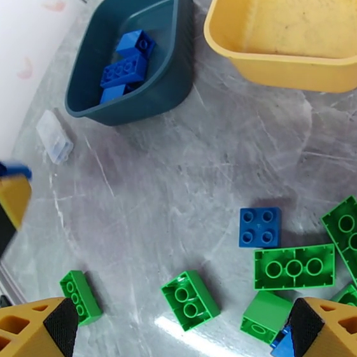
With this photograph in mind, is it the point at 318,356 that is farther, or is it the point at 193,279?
the point at 193,279

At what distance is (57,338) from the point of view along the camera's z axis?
0.230 feet

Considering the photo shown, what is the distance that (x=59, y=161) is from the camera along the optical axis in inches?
14.77

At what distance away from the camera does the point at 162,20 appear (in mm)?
350

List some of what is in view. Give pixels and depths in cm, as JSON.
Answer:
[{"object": "blue square", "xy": [259, 226], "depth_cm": 19.9}]

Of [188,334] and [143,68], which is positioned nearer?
[188,334]

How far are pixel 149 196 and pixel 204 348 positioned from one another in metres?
0.167

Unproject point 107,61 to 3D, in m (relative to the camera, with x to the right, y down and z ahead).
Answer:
(-0.108, -0.177, 0.371)

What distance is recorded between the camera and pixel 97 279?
296mm

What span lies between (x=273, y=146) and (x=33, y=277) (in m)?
0.397

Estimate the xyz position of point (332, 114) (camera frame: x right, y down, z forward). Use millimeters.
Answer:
(138, -58, 206)

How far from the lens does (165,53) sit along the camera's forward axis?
0.326 metres

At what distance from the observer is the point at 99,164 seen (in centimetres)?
33.9

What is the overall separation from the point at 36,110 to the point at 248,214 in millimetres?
485

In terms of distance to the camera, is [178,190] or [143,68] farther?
[143,68]

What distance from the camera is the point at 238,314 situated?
20.7cm

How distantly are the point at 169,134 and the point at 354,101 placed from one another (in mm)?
196

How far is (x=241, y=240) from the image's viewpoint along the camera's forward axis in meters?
0.201
